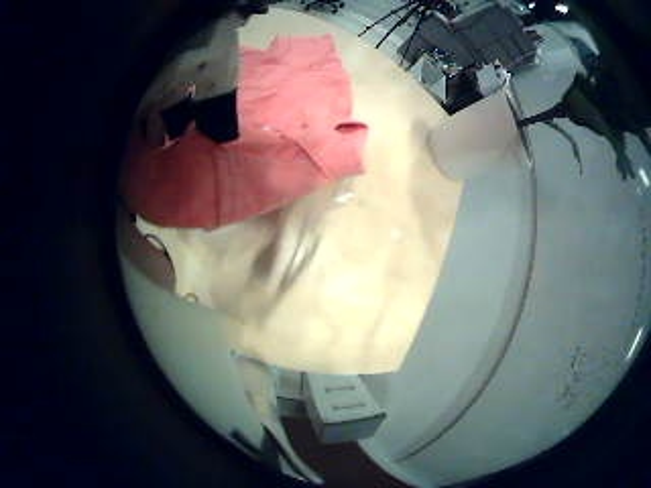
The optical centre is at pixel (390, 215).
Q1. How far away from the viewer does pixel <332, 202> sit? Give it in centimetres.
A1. 23.9

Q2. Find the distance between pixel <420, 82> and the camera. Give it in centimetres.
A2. 88.1

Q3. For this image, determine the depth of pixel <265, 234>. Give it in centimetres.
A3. 18.1

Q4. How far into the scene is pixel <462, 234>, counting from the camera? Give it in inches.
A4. 32.5

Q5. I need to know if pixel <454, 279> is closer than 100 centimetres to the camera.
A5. yes

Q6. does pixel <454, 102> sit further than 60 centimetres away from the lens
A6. yes

